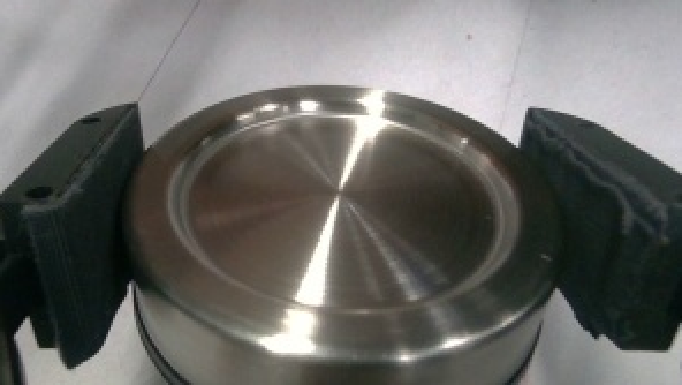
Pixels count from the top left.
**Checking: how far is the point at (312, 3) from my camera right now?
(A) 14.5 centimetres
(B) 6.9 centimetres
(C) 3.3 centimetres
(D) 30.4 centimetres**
(A)

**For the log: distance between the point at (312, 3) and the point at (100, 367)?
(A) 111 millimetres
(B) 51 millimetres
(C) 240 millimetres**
(A)

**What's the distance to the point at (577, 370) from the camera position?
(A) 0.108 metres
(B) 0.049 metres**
(A)

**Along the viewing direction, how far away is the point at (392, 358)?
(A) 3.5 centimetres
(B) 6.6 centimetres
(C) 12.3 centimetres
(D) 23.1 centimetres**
(B)

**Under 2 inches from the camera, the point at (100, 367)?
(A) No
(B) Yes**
(A)

